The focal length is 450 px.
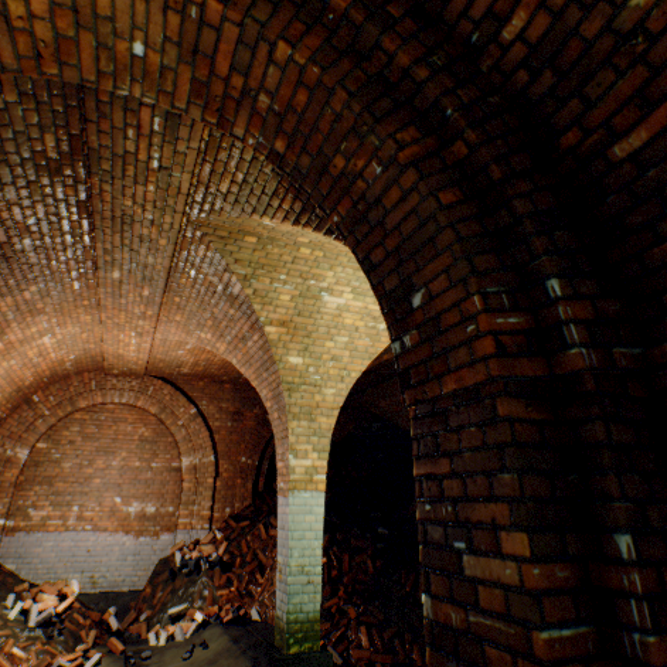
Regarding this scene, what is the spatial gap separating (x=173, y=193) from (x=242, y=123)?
71.7 inches

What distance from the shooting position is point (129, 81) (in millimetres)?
2224

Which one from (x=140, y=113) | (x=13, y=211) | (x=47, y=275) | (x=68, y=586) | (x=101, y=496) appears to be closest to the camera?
(x=140, y=113)

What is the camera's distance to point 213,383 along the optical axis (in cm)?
1108

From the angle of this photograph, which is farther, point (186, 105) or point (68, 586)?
point (68, 586)

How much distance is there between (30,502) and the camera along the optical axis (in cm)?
922

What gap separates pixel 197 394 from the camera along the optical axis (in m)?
10.9

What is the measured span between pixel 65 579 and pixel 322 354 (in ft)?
21.6

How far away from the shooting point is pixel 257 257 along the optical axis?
198 inches

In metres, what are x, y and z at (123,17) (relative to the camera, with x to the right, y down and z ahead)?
(-0.95, -1.43, 1.90)

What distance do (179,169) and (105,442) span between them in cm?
832

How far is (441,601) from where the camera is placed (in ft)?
6.60

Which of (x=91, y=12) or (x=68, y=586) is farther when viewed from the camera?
(x=68, y=586)

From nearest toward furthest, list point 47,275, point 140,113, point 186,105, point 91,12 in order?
point 91,12
point 186,105
point 140,113
point 47,275

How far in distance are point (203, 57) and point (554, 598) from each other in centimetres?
265

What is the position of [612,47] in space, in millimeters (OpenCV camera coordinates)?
(1112, -1147, 1750)

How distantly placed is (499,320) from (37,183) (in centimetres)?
399

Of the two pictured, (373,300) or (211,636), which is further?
(211,636)

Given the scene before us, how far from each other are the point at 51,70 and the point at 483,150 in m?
2.14

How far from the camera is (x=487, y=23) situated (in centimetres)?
203

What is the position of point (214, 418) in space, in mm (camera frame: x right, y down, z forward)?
(-2833, 1956, 10849)

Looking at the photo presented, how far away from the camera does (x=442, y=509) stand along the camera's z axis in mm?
2070

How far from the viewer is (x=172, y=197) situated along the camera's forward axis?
4.00 meters
